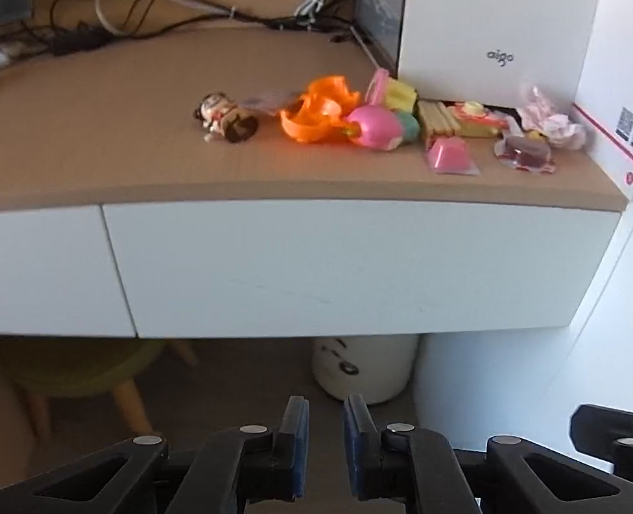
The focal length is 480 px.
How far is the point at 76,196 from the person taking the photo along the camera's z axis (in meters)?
0.359

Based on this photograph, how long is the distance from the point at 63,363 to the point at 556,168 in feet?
2.871

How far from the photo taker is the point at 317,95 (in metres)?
0.436

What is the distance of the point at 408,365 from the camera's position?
3.034 feet

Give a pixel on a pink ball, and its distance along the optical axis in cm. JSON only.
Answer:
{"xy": [375, 126], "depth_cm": 39.0}

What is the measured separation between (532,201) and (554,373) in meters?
0.242

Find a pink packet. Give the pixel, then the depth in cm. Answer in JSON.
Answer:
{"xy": [450, 154], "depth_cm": 38.7}

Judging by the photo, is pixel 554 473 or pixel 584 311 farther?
pixel 584 311

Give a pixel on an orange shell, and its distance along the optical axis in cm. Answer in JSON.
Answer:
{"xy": [313, 111], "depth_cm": 41.7}

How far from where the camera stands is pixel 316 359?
3.286 feet

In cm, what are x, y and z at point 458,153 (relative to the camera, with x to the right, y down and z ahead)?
(11.9, -8.9, 38.7)

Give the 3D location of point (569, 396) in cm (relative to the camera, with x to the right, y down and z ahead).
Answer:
(29.2, 15.7, 48.1)

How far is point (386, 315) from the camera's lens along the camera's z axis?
0.489 metres

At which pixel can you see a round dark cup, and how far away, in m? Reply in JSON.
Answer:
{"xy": [525, 152], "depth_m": 0.406}

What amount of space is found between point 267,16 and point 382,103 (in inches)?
19.39

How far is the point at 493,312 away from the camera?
1.576ft

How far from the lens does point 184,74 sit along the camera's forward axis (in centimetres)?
57.1

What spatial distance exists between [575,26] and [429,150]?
0.227 meters

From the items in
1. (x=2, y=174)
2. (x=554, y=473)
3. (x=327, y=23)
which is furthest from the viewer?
(x=327, y=23)

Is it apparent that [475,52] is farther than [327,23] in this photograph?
No

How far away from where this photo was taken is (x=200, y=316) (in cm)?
46.6
